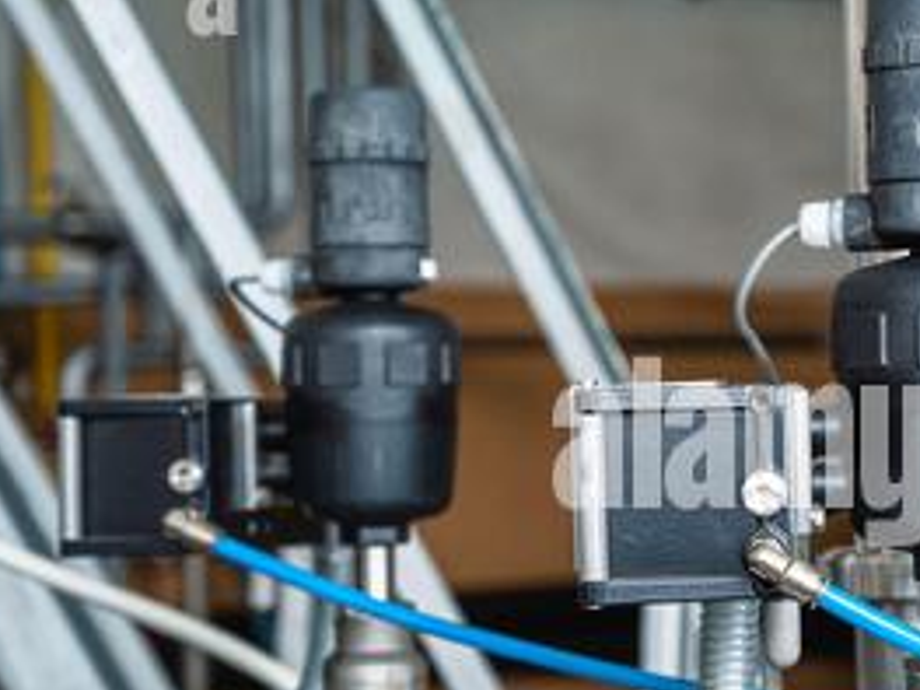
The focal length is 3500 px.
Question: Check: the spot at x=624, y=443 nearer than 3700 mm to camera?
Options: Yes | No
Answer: Yes

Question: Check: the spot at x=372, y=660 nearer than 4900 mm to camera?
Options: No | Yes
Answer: Yes

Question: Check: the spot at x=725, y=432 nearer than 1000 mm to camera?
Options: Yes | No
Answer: No

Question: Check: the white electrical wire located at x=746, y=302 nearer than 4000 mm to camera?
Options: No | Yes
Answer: Yes

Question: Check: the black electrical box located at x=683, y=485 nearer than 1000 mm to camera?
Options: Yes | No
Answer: No

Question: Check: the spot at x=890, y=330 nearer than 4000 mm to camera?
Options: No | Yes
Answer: Yes

